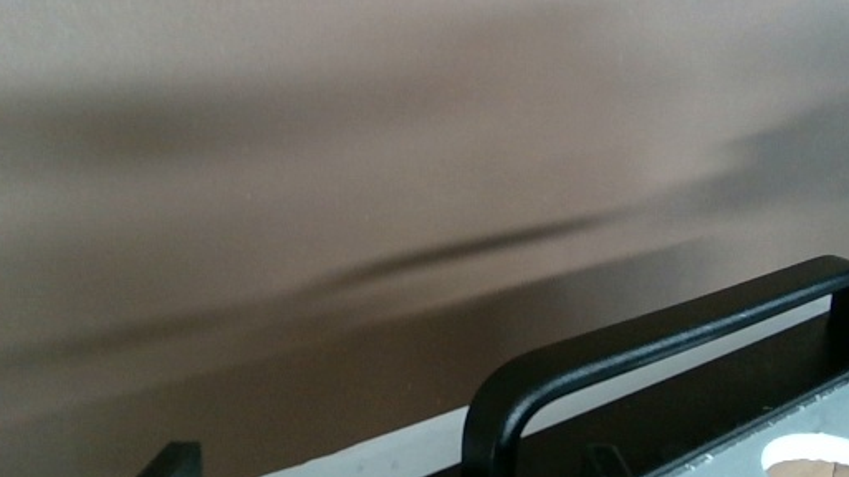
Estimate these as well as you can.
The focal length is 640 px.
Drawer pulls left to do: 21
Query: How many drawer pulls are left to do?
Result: There are 21 drawer pulls left to do.
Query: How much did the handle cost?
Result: I can't tell what the handle cost from a photo.
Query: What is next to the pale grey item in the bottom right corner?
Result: A black handle is next to the pale grey item.
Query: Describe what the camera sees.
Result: Most of the view is a smooth brownish surface with soft, blurry reflections or shadows across it. At the bottom right is a black bar-shaped handle, with a white strip behind it and part of a pale grey item with a rounded opening in the corner. Small dark shapes, probably gripper fingertips, poke in at the bottom edge.
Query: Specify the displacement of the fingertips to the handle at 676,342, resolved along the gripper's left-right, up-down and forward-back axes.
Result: Right: 0.072 meters, up: 0.030 meters and forward: 0.001 meters.
